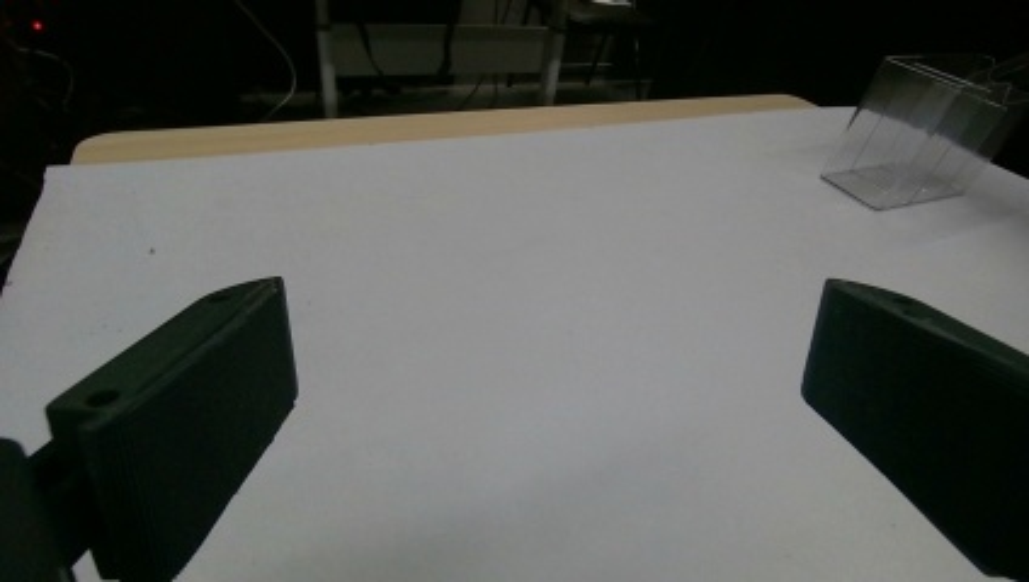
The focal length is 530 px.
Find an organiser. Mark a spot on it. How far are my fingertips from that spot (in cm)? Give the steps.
Where the fingertips would meet: at (561, 300), depth ≈ 11.2 cm
Organiser: at (923, 134), depth ≈ 39.2 cm
Forward = object depth - fingertip depth = 39.2 - 11.2 = 28.0 cm
Right of the fingertips ≈ 29.7 cm
Down from the fingertips ≈ -12.0 cm
Total distance = √(forward² + right² + down²) = √(28.0² + 29.7² + (-12.0)²) = 42.5 cm
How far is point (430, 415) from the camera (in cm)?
22.0
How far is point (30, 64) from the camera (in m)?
1.42
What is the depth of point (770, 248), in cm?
35.9
